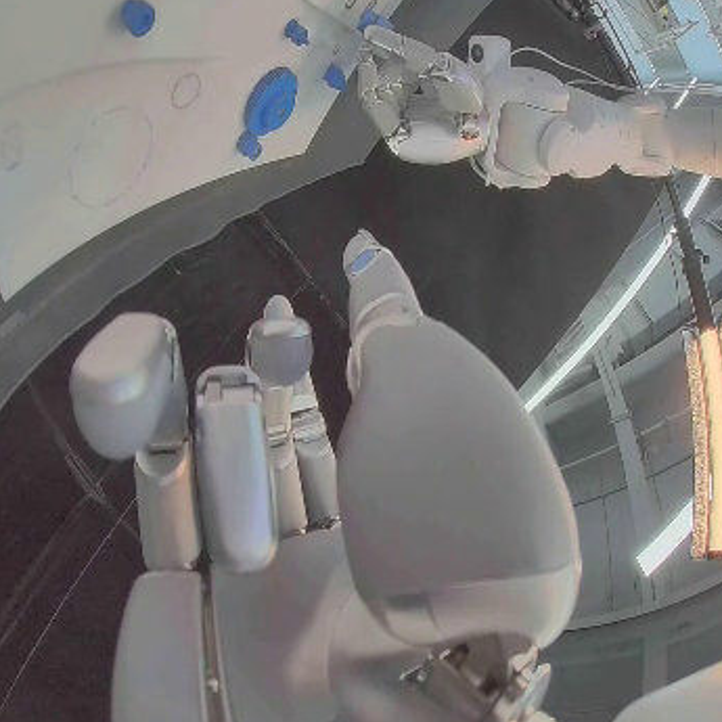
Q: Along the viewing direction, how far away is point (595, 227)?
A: 0.883 m from the camera.
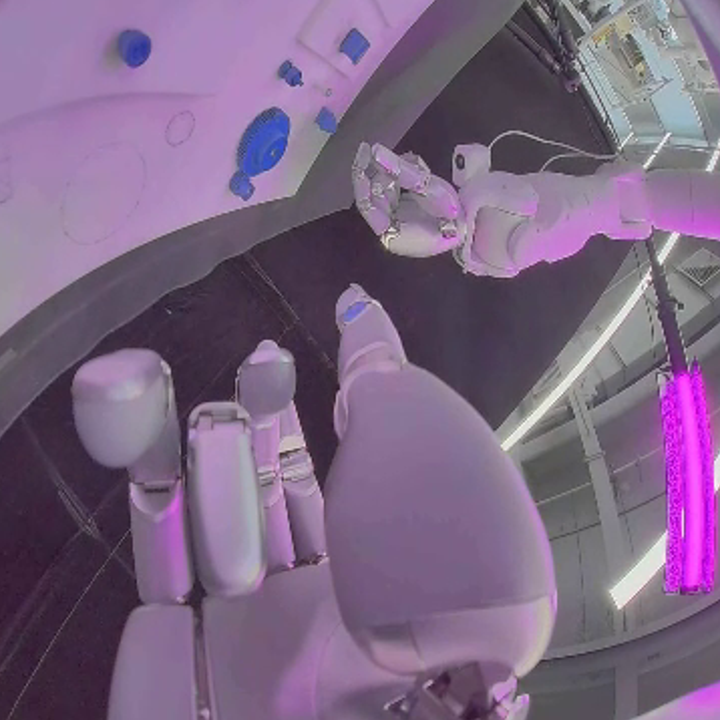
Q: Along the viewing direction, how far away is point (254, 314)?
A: 0.798 m from the camera.
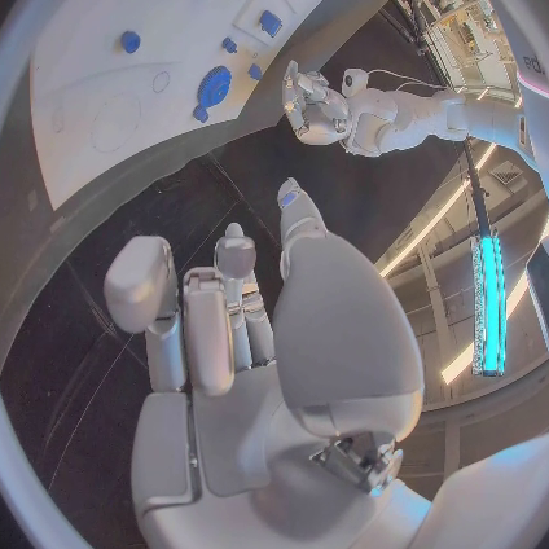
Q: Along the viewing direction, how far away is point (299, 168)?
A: 0.810 m from the camera.
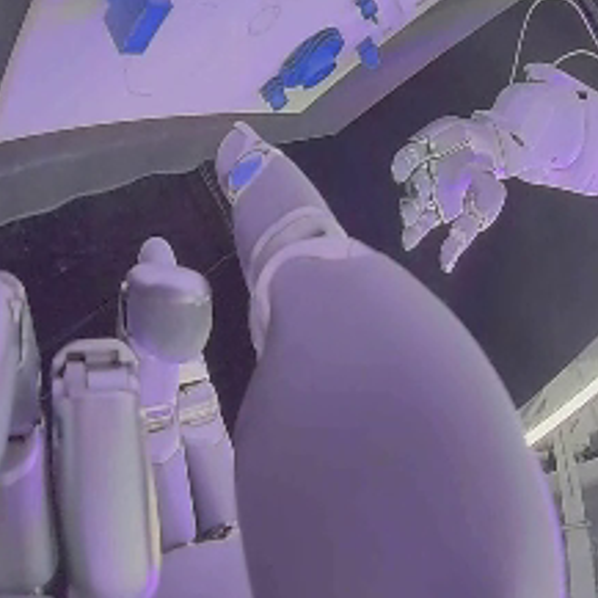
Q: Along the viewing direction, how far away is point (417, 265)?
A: 0.975 m from the camera.
